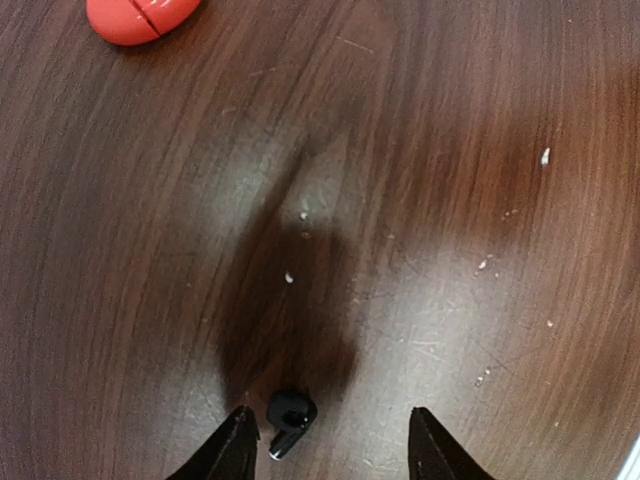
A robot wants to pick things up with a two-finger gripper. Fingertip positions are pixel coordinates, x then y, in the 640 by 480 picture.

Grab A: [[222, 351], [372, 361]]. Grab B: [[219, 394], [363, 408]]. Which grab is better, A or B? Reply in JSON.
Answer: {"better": "B", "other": "misses"}

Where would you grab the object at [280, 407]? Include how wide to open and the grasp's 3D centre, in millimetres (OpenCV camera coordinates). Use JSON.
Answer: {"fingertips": [[292, 362], [292, 443]], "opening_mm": 35, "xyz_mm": [-13, 56, 113]}

